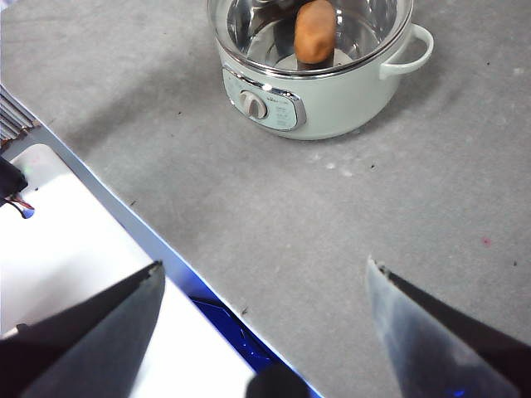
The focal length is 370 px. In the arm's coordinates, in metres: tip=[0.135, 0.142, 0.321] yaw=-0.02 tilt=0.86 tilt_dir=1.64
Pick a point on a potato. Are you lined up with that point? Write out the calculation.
Potato: at (315, 31)
Going straight down, the gripper lands at: (298, 354)
Offset right in the picture ≈ 0.034 m
Offset up in the picture ≈ 0.365 m
Picture right, in the arm's axes = (cos(yaw), sin(yaw)) = (cos(-0.02), sin(-0.02)) = (1.000, -0.020)
Picture up, in the arm's axes = (-sin(yaw), cos(yaw)) = (0.020, 1.000)
Move = offset right × picture right + offset up × picture up = 0.034 × (1.000, -0.020) + 0.365 × (0.020, 1.000) = (0.041, 0.364) m
New position = tip + move = (0.135, 0.142) + (0.041, 0.364) = (0.176, 0.506) m
Length of the move = √(0.041² + 0.364²) = 0.366 m
Lined up (within 0.02 m)? 0.366 ≥ 0.02, so no
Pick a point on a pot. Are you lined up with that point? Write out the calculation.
Pot: at (332, 99)
Going straight down, the gripper lands at: (298, 354)
Offset right in the picture ≈ 0.048 m
Offset up in the picture ≈ 0.259 m
Picture right, in the arm's axes = (cos(yaw), sin(yaw)) = (cos(-0.02), sin(-0.02)) = (1.000, -0.020)
Picture up, in the arm's axes = (-sin(yaw), cos(yaw)) = (0.020, 1.000)
Move = offset right × picture right + offset up × picture up = 0.048 × (1.000, -0.020) + 0.259 × (0.020, 1.000) = (0.053, 0.258) m
New position = tip + move = (0.135, 0.142) + (0.053, 0.258) = (0.188, 0.400) m
Length of the move = √(0.053² + 0.258²) = 0.263 m
Lined up (within 0.02 m)? 0.263 ≥ 0.02, so no
